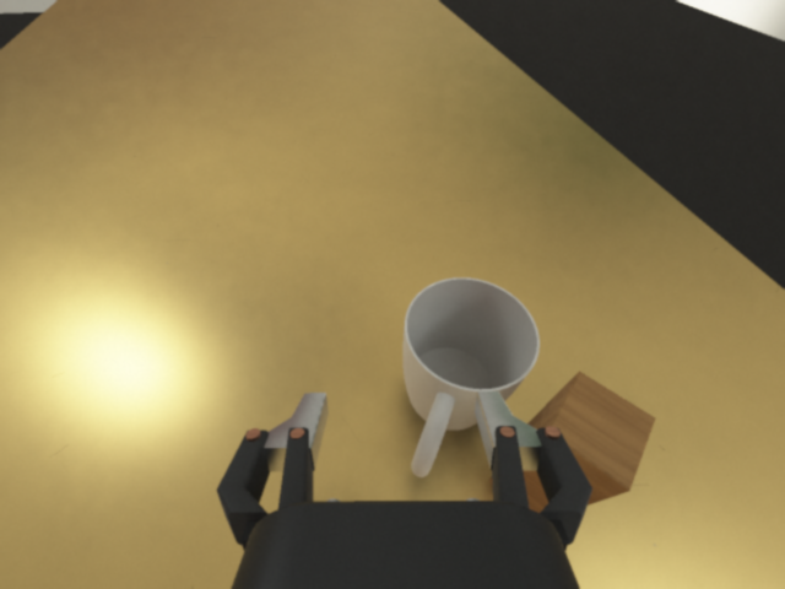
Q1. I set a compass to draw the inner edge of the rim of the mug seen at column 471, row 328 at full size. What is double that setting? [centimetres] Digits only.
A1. 7.0

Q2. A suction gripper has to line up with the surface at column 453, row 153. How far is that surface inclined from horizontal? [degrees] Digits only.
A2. 0

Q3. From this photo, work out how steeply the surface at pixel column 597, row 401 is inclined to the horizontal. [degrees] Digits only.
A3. 0

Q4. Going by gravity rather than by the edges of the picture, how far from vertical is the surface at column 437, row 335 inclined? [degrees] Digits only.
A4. 8

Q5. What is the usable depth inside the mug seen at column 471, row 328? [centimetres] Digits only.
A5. 7.3

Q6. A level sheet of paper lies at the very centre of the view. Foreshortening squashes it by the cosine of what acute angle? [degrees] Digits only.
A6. 38

